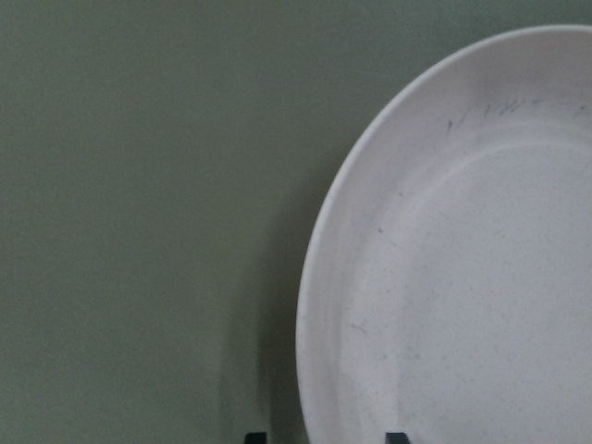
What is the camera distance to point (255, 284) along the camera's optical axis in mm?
162

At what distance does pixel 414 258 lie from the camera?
0.549ft

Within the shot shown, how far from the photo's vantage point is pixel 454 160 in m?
0.17

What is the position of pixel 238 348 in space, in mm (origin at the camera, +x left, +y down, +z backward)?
(22, 46, -161)

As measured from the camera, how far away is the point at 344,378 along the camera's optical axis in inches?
6.06

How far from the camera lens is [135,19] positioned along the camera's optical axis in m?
0.16

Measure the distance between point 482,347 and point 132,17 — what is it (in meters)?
0.18

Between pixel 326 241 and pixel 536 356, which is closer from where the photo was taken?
pixel 326 241

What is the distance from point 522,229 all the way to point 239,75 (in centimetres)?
12.9

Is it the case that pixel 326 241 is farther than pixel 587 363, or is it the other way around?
pixel 587 363

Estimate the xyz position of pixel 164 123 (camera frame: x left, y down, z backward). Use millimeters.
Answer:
(49, -37, -158)

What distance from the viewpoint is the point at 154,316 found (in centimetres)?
15.6

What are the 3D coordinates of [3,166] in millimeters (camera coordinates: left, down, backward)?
(101, -20, -148)

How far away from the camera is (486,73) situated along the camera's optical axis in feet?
0.52

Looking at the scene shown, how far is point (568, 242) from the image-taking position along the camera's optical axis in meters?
0.18

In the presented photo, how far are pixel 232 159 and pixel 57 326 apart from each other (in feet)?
0.28

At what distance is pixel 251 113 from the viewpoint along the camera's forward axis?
0.539 feet

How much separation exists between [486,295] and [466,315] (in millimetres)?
12

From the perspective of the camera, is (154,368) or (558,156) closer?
(154,368)

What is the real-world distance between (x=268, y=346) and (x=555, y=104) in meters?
0.15

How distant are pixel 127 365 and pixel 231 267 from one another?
0.05m
